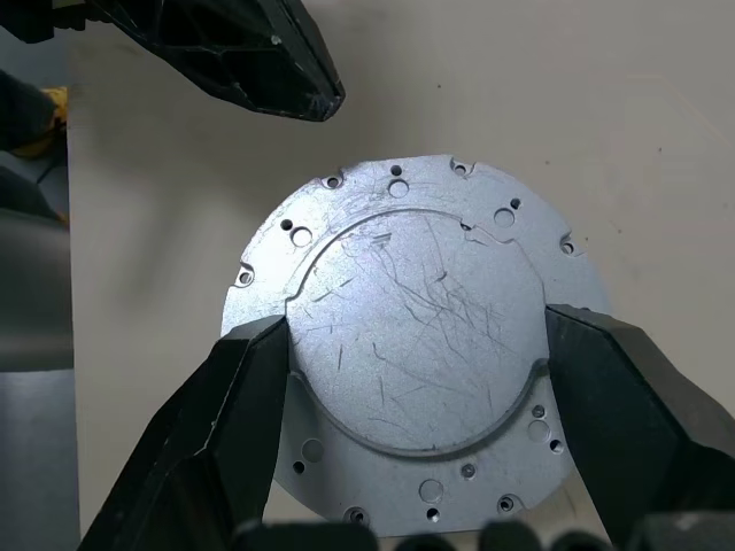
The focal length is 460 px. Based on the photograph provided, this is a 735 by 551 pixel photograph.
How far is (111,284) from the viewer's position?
0.485 feet

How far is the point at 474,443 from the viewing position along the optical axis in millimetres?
91

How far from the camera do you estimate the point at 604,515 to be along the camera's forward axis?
2.98 inches

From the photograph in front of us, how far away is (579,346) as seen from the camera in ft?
0.268

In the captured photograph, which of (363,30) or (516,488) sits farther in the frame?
(363,30)

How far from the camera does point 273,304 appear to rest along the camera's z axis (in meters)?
0.099

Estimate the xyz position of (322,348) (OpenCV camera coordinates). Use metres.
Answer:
(-0.008, 0.015, 0.097)

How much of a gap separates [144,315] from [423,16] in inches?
5.40

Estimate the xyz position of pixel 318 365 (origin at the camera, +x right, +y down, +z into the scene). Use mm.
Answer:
(-9, 19, 96)

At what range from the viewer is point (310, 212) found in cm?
10.3

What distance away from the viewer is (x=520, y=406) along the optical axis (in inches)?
3.65

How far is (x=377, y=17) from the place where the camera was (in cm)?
15.5

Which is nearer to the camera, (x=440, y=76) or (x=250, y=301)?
(x=250, y=301)

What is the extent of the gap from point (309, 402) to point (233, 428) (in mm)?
31

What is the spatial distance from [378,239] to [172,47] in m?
0.061

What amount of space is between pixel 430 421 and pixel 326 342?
1.05 inches

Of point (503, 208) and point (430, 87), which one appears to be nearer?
point (503, 208)

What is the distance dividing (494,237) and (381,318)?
3.1 cm

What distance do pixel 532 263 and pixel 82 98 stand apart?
0.507 ft

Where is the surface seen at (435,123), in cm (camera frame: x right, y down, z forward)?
(2.5, -5.1, 15.0)

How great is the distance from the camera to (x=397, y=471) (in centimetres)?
9.1
